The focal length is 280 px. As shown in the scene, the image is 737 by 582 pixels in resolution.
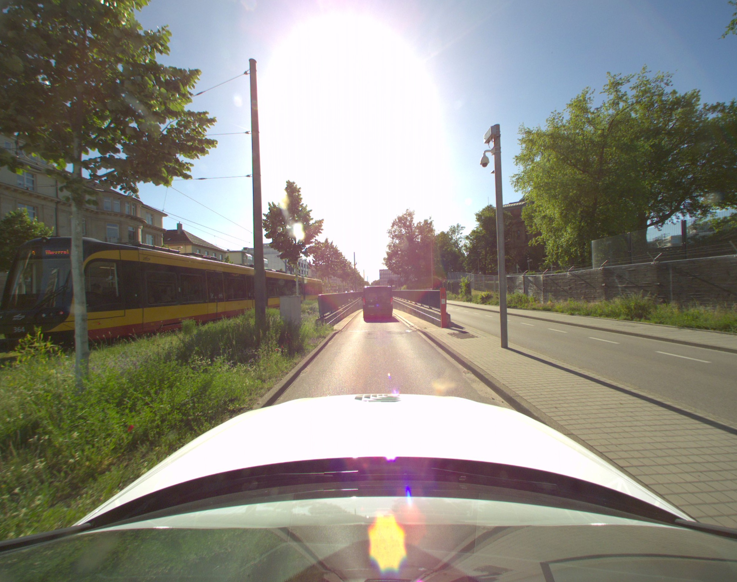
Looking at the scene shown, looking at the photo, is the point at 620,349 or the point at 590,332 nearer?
the point at 620,349

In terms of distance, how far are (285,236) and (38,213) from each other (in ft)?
126

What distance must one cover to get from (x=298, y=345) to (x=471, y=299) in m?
25.3

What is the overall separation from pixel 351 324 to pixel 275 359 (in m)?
8.92

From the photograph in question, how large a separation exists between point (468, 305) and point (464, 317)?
10154 mm

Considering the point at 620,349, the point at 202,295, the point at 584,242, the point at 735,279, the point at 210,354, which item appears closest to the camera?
the point at 210,354

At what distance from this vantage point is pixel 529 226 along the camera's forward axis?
52158mm

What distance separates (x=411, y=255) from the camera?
216ft

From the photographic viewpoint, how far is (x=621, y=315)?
450 inches

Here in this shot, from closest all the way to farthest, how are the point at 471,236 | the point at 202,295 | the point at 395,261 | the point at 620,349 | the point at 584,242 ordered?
the point at 620,349
the point at 202,295
the point at 584,242
the point at 471,236
the point at 395,261

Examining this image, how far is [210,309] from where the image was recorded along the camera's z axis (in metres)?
13.5

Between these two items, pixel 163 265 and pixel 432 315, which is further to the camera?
pixel 432 315

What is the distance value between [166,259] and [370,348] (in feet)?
29.6

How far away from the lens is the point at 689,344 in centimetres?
723

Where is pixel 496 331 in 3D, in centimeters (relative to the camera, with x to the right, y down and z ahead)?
(434, 148, 979)

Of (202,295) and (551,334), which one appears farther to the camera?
(202,295)

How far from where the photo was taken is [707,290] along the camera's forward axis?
9.50m

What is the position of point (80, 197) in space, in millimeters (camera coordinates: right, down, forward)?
(-3749, -1158, 3526)

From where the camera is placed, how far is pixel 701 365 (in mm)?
5291

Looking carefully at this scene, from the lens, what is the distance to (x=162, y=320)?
10443mm

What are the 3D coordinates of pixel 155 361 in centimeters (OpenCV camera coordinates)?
(-350, 114, 442)

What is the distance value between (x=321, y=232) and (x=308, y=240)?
0.77 meters

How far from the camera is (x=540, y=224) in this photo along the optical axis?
107ft
